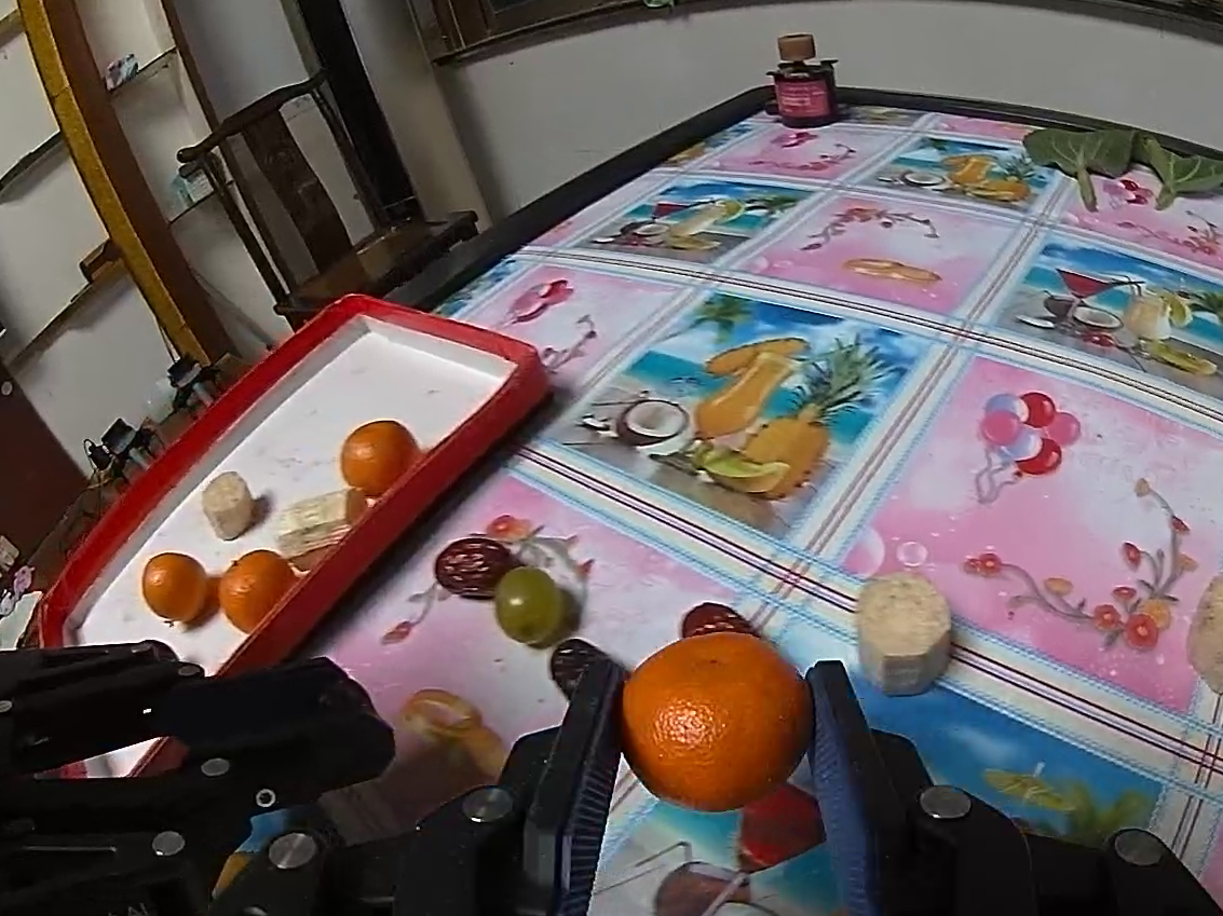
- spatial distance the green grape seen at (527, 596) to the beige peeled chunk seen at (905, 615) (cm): 11.8
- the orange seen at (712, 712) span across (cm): 3.2
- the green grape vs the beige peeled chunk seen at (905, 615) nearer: beige peeled chunk
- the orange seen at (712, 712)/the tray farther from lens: tray
